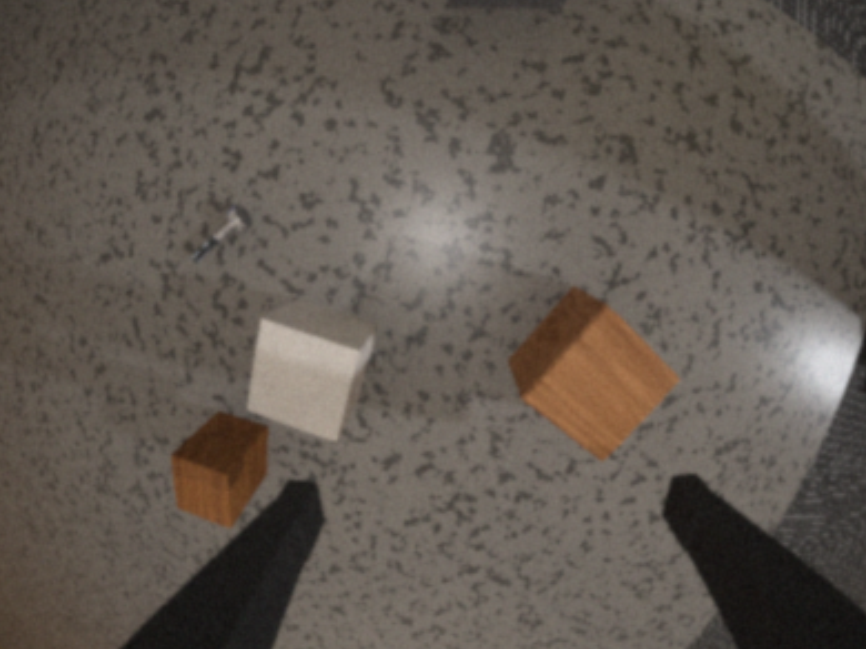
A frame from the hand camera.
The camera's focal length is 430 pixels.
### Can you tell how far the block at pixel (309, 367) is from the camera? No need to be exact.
110 millimeters

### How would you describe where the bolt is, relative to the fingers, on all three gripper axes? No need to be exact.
81 millimeters to the left, then 79 millimeters up, then 29 millimeters forward

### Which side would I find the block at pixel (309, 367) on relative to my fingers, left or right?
left

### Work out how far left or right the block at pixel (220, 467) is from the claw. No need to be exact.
86 millimeters to the left

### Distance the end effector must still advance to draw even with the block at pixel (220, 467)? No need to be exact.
6 millimeters

